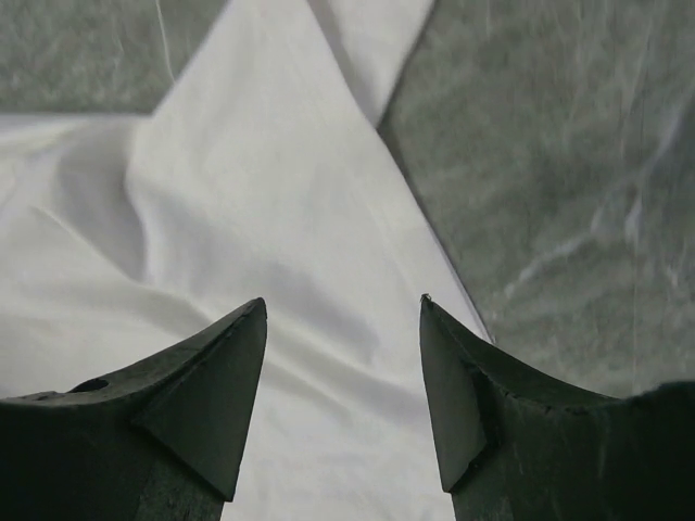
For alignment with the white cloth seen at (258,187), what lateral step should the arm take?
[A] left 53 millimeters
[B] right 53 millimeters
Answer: [A] left 53 millimeters
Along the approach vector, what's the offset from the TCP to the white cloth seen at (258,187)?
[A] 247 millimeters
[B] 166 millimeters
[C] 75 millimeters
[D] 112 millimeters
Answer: [D] 112 millimeters
